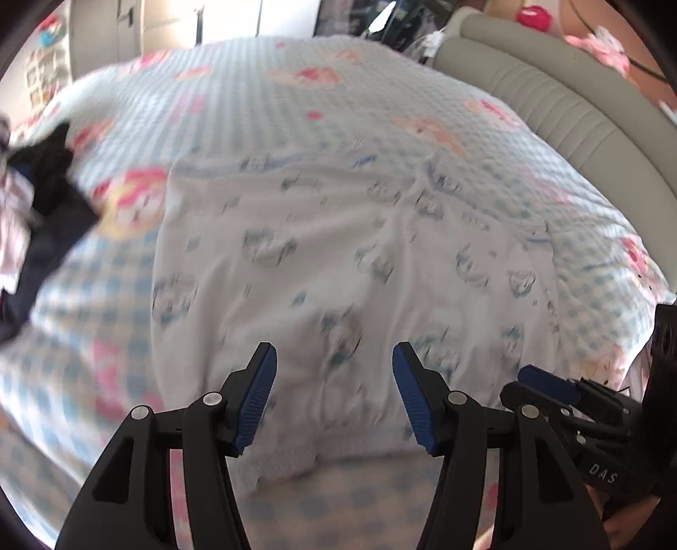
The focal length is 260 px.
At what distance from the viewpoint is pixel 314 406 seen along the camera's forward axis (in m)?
0.141

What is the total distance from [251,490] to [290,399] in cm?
6.5

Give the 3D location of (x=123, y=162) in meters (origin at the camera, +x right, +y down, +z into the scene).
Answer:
(-0.299, -0.170, 0.256)

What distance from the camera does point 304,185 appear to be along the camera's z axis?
0.272 metres

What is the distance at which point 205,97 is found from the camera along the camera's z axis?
0.398 m

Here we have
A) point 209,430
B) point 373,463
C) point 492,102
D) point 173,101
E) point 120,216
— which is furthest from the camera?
point 492,102

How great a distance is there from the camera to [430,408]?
6.9 cm

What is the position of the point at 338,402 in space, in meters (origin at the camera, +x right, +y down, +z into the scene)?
(0.004, 0.073, 0.144)

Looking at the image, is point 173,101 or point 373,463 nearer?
point 373,463

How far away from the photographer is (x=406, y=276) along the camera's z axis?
0.210m

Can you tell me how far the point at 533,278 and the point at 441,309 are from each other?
0.159m

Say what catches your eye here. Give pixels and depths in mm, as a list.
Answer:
- white printed cotton garment [339, 262]: 206 mm
- blue-checked cartoon bedspread [262, 93]: 435 mm

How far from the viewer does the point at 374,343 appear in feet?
0.559

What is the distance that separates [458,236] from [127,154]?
0.469m

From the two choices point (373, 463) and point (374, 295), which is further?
point (374, 295)

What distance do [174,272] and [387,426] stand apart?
19.0cm

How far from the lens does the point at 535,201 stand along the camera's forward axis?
34.8cm

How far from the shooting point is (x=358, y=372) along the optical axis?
0.157 meters
